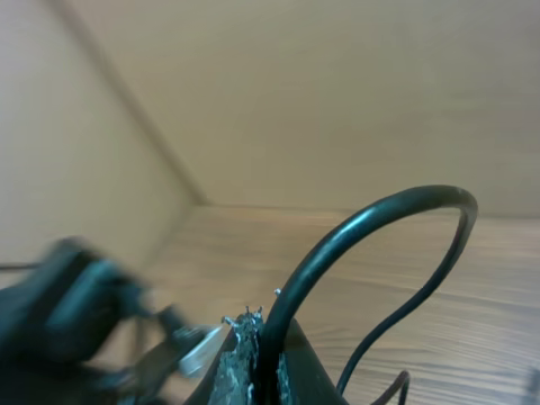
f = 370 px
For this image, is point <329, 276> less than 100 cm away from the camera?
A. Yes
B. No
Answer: A
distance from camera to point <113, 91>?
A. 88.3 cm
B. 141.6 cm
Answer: A
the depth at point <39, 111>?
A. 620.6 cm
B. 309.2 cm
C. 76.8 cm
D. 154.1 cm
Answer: C
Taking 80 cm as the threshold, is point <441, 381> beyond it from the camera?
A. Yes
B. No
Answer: B
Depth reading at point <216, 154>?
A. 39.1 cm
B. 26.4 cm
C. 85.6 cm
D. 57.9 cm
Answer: C
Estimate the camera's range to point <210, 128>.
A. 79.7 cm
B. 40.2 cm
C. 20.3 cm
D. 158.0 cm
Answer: A
